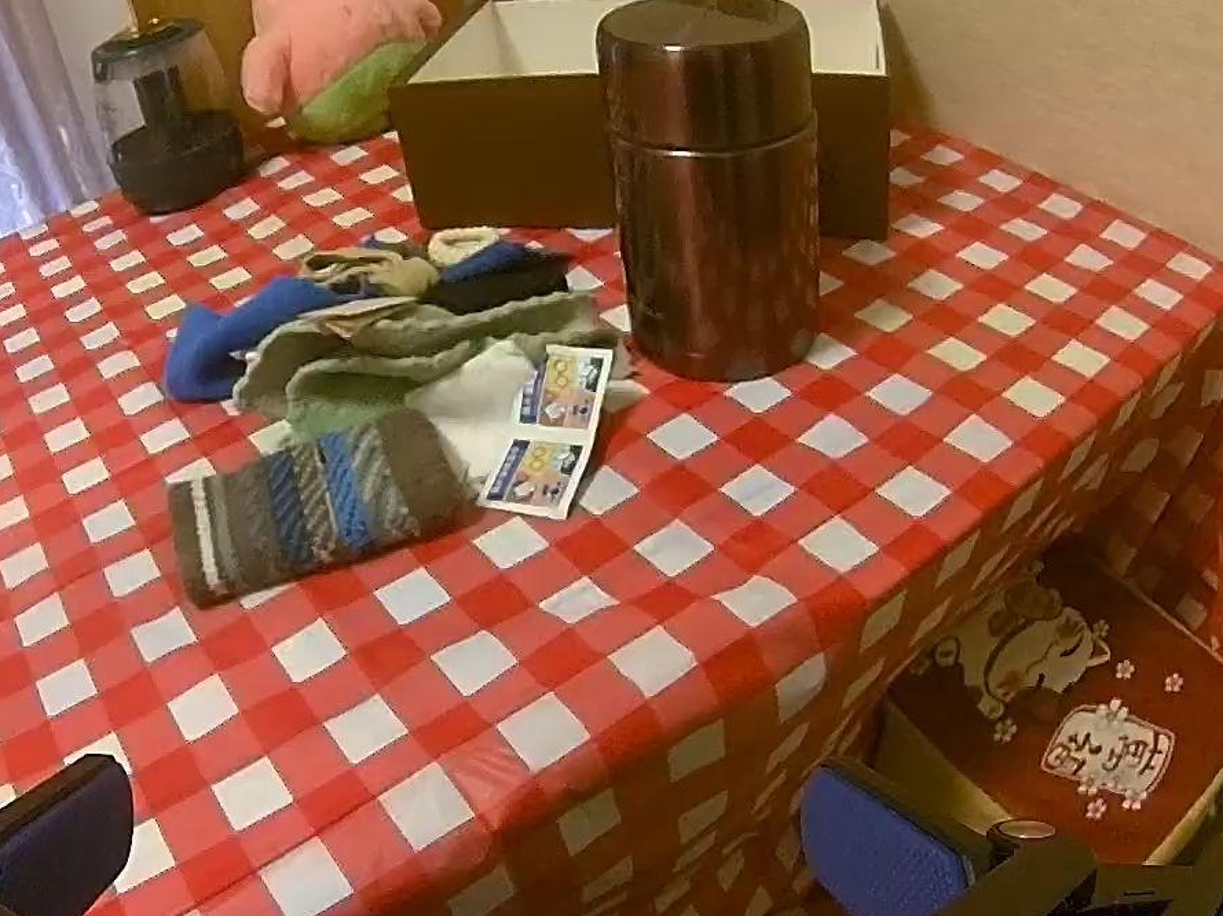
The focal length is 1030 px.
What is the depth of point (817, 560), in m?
0.444
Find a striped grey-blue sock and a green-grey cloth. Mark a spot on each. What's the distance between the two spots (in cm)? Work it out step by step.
Striped grey-blue sock: at (319, 505), depth ≈ 50.7 cm
Green-grey cloth: at (416, 347), depth ≈ 54.4 cm
Offset across the image ≈ 9.6 cm
Depth offset = 54.4 - 50.7 = 3.7 cm
Distance = √(offset across the image² + depth offset²) = √(9.6² + 3.7²) = 10.3 cm
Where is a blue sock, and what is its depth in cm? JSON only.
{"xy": [209, 354], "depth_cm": 61.3}
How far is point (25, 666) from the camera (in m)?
0.482
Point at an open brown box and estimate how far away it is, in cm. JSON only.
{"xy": [516, 146], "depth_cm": 67.7}
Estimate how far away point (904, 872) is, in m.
0.102
